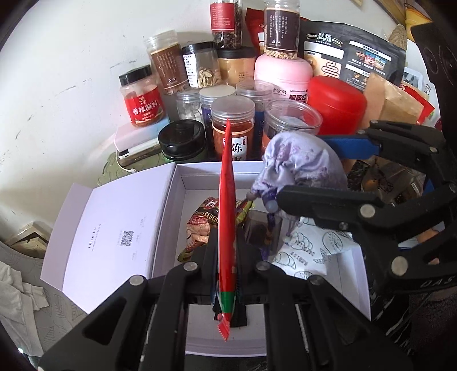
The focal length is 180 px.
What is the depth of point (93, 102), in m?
0.255
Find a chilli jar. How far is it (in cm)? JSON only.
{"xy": [138, 85], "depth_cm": 23.7}
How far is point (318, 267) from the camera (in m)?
0.145
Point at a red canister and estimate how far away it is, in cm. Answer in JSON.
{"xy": [342, 106], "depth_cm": 19.4}
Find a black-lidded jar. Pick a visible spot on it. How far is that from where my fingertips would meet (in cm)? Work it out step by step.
Where the fingertips would meet: at (225, 229), depth ≈ 13.1 cm
Black-lidded jar: at (181, 139), depth ≈ 24.0 cm
Ahead = object depth − fingertip depth = 24.0 − 13.1 = 10.9 cm
Right of the fingertips ≈ -6.3 cm
Down from the fingertips ≈ -9.8 cm
Straight-line distance = √(ahead² + right² + down²) = √(10.9² + (-6.3)² + (-9.8)²) = 16.0 cm
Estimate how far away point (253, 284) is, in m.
0.071
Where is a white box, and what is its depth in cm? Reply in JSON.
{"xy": [86, 263], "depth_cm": 17.5}
